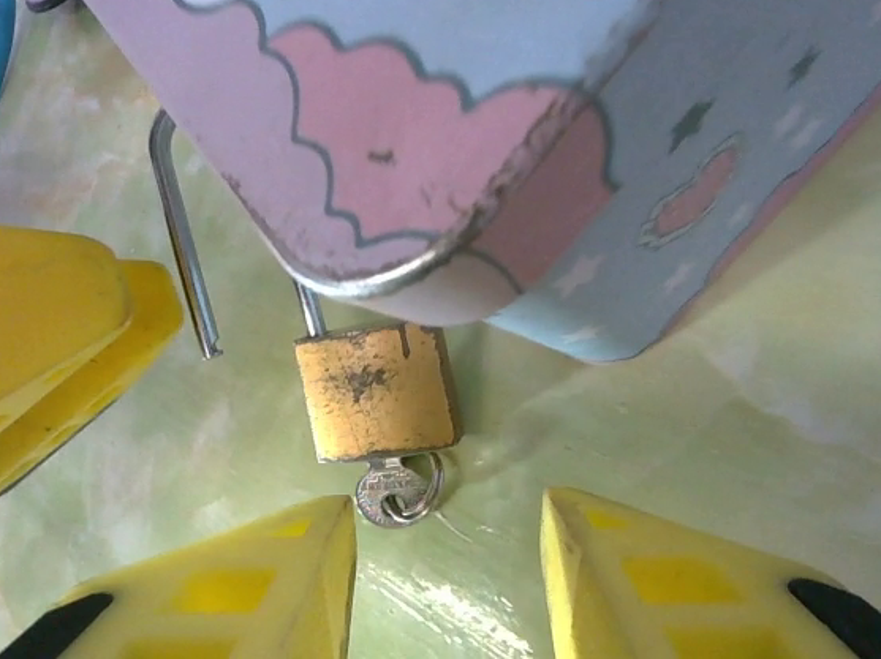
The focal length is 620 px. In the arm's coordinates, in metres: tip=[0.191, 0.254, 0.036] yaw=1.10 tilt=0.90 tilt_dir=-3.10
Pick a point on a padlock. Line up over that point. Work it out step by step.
Padlock: at (377, 392)
Going straight down, the gripper lands at: (526, 512)
Offset right in the image ≈ -0.022 m
Offset up in the image ≈ 0.023 m
Image right, in the arm's axes = (cos(yaw), sin(yaw)) = (cos(1.10), sin(1.10)) = (0.454, 0.891)
Image up, in the arm's axes = (-sin(yaw), cos(yaw)) = (-0.891, 0.454)
Move = offset right * image right + offset up * image up = -0.022 * (0.454, 0.891) + 0.023 * (-0.891, 0.454) = (-0.030, -0.009) m
Target = tip + move = (0.191, 0.254) + (-0.030, -0.009) = (0.161, 0.245) m
Length of the move = sqrt((-0.030)^2 + (-0.009)^2) = 0.031 m
Lined up before the move (within 0.02 m)? 0.031 >= 0.02, so no
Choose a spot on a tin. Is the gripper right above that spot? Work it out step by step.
Tin: at (559, 90)
Going straight down, the gripper lands at: (526, 512)
Offset right in the image ≈ 0.040 m
Offset up in the image ≈ 0.035 m
Image right, in the arm's axes = (cos(yaw), sin(yaw)) = (cos(1.10), sin(1.10)) = (0.454, 0.891)
Image up, in the arm's axes = (-sin(yaw), cos(yaw)) = (-0.891, 0.454)
Move = offset right * image right + offset up * image up = 0.040 * (0.454, 0.891) + 0.035 * (-0.891, 0.454) = (-0.013, 0.052) m
Target = tip + move = (0.191, 0.254) + (-0.013, 0.052) = (0.178, 0.306) m
Length of the move = sqrt((-0.013)^2 + 0.052^2) = 0.054 m
Lined up (within 0.02 m)? 0.054 >= 0.02, so no
